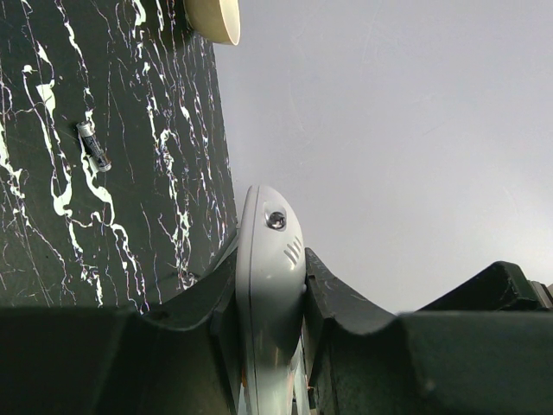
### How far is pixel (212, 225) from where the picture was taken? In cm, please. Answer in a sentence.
It's roughly 55.8 cm from the lens.

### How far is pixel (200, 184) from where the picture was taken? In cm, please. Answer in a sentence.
It's roughly 51.4 cm from the lens.

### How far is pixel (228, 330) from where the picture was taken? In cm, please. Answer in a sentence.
It's roughly 8.4 cm from the lens.

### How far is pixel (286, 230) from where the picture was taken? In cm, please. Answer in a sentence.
It's roughly 10.1 cm from the lens.

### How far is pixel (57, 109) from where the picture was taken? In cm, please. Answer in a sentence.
It's roughly 24.5 cm from the lens.

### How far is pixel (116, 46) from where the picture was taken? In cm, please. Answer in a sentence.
It's roughly 32.1 cm from the lens.

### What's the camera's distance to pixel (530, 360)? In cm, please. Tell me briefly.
About 3.1 cm.

